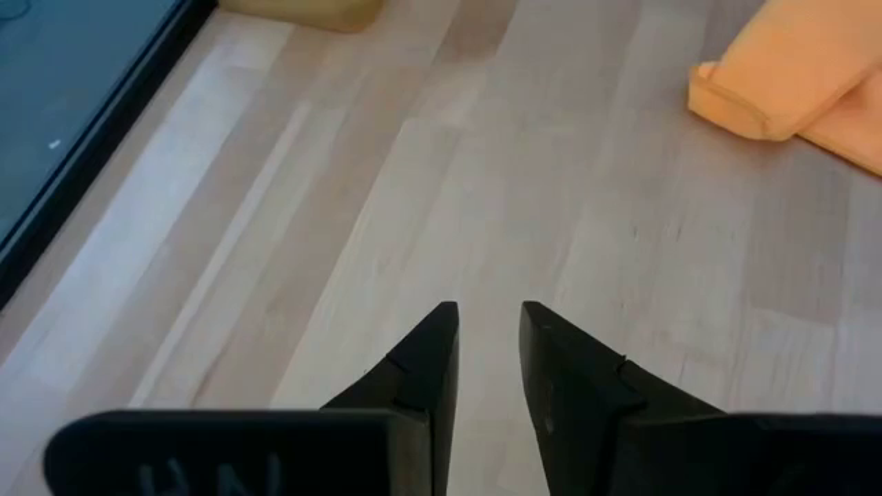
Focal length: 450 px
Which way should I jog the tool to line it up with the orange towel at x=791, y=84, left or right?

Right.

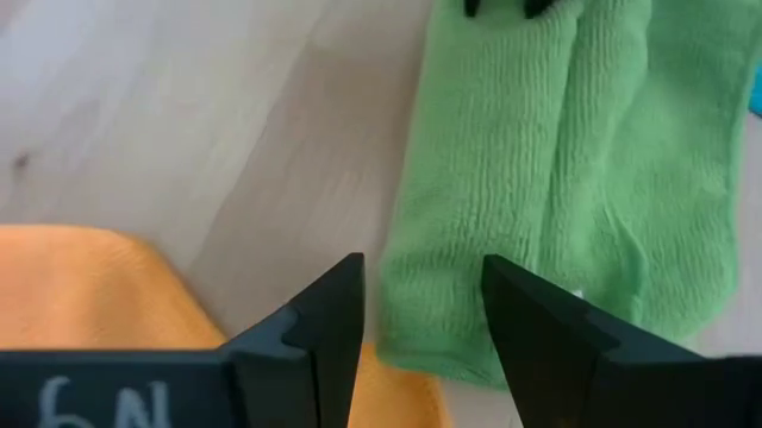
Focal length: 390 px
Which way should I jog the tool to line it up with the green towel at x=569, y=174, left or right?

Right.

